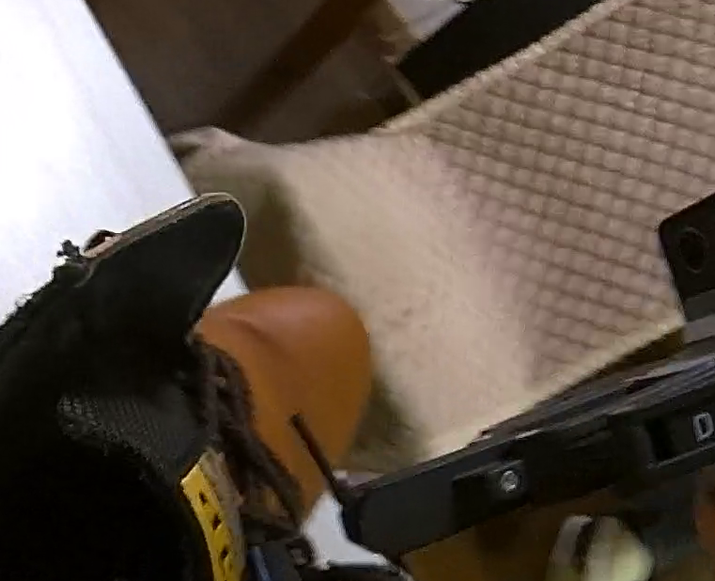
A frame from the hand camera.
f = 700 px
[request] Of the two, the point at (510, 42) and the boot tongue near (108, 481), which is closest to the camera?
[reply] The boot tongue near (108, 481).
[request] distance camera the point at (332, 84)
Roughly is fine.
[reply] Roughly 1642 mm.
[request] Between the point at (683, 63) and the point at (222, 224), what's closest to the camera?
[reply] The point at (222, 224).
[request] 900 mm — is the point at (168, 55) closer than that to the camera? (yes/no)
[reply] No.
